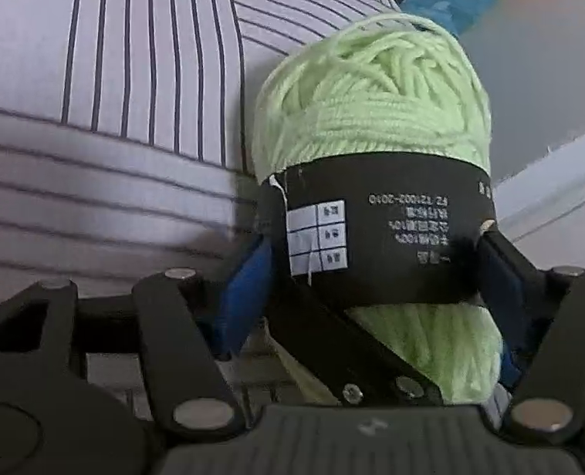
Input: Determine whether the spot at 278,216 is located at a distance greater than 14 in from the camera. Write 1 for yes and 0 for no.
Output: 0
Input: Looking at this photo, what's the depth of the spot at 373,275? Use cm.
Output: About 13.7 cm
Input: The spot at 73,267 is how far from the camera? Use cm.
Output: About 15.5 cm
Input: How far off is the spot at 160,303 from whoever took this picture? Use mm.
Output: About 97 mm
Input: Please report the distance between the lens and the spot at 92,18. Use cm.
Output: About 18.6 cm
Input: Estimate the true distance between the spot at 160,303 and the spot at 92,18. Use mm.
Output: About 133 mm
